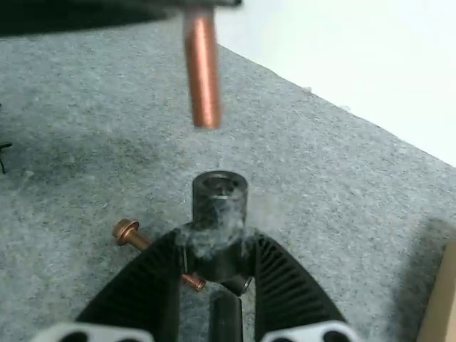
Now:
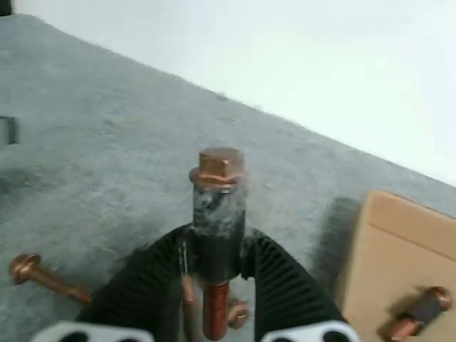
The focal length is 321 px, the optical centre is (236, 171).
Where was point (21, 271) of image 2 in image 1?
[123, 235]
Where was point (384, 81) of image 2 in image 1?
out of view
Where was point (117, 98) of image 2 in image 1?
hidden
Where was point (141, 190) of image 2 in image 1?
hidden
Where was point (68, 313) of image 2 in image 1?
hidden
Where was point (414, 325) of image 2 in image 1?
out of view
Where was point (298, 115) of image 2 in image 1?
[390, 121]
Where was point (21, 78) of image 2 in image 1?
[123, 55]
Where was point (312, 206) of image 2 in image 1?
[401, 221]
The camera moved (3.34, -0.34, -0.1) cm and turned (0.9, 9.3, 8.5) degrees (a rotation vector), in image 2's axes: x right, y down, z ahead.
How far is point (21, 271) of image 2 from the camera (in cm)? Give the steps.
Same point in image 1: (123, 235)
Lens distortion: small
Without the rotation = (123, 235) rotated by (-0.9, -9.3, -8.5) degrees = (72, 266)
Disparity in x = 72 - 21 = 51 px
Pixels from centre = 72 - 236 = -164 px
Depth = (focal length * move right - pixels from centre * move ahead) / disparity = (321 * 3.34 - (-164) * (-0.1)) / 51 = (1072.14 - 16.4) / 51 = 1055.74 / 51 = 20.7 cm
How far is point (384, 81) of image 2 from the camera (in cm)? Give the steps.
Same point in image 1: out of view, so can't triangulate
Depth: about 40.0 cm
